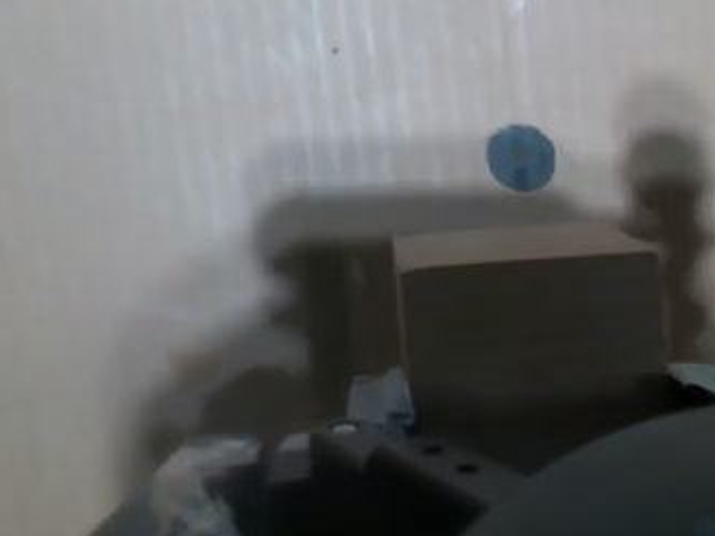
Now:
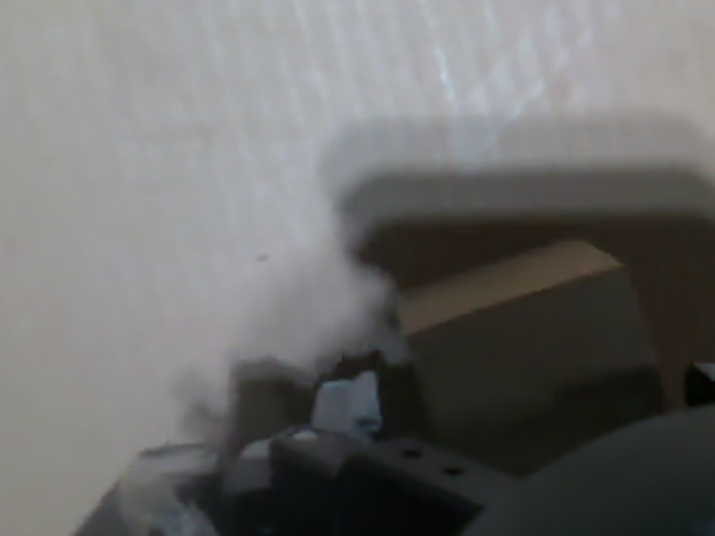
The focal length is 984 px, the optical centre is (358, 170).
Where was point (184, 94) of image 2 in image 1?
out of view
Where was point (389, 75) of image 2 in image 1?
out of view
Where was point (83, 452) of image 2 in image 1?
[159, 196]
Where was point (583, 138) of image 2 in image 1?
out of view
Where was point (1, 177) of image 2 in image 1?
out of view
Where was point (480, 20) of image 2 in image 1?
out of view
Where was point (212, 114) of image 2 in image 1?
out of view
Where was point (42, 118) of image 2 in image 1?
out of view
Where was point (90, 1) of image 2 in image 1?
out of view
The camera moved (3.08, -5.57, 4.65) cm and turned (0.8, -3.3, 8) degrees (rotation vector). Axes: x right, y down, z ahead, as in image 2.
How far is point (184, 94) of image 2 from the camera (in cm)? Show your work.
Match in image 1: out of view, so can't triangulate
Depth ≈ 25.6 cm
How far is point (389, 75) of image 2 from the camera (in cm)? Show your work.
Match in image 1: out of view, so can't triangulate
Depth ≈ 25.6 cm
